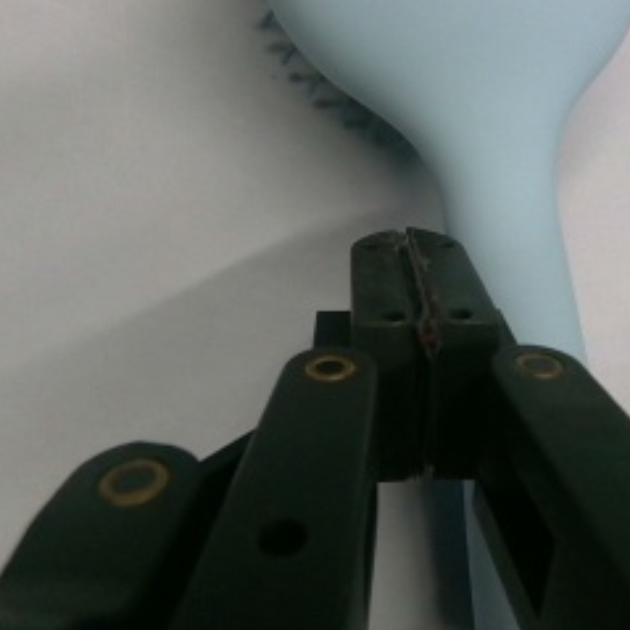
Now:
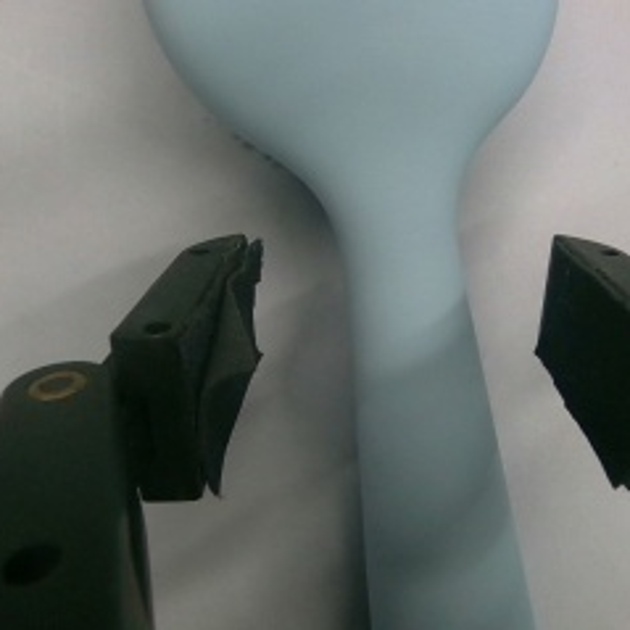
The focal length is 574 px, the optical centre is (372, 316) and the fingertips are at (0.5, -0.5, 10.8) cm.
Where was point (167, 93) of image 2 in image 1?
[240, 50]
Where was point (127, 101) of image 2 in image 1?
[196, 56]
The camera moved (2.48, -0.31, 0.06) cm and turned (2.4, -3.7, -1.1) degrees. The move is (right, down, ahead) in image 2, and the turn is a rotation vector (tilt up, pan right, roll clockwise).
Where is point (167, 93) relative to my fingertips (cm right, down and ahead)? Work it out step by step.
Match in image 1: (240, 50)
Lens distortion: small
With the camera's turn undone = (240, 50) rotated by (-2.4, 3.7, 1.1) degrees = (285, 80)
Parallax in x = 285 − 167 = 118 px
Pixels from centre = 285 − 372 = -87 px
Depth = (focal length × move right − pixels from centre × move ahead) ÷ parallax = (574 × 2.48 − (-87) × 0.06) ÷ 118 = (1423.52 − (-5.22)) ÷ 118 = 1428.74 ÷ 118 = 12.1 cm
Right of the camera = (x − centre x) × depth ÷ focal length = (167 − 372) × 12.1 ÷ 574 = -4.3 cm
Down from the camera = (y − centre y) × depth ÷ focal length = (93 − 316) × 12.1 ÷ 574 = -4.7 cm
Offset = (right, down, depth) − fingertips = (-4.3, -4.7, 12.1) − (0.5, -0.5, 10.8) = (-4.8, -4.2, 1.3) cm
If I closed now, would that point be between the fingertips? no
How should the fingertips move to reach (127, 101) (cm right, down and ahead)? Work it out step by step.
Match in image 1: (196, 56)
Lens distortion: small
With the camera's turn undone = (196, 56) rotated by (-2.4, 3.7, 1.1) degrees = (243, 86)
Parallax in x = 243 − 127 = 116 px
Pixels from centre = 243 − 372 = -129 px
Depth = (focal length × move right − pixels from centre × move ahead) ÷ parallax = (574 × 2.48 − (-129) × 0.06) ÷ 116 = (1423.52 − (-7.74)) ÷ 116 = 1431.26 ÷ 116 = 12.3 cm
Right of the camera = (x − centre x) × depth ÷ focal length = (127 − 372) × 12.3 ÷ 574 = -5.2 cm
Down from the camera = (y − centre y) × depth ÷ focal length = (101 − 316) × 12.3 ÷ 574 = -4.6 cm
Offset = (right, down, depth) − fingertips = (-5.2, -4.6, 12.3) − (0.5, -0.5, 10.8) = (-5.7, -4.1, 1.5) cm
If I closed now, would that point be between the fingertips? no
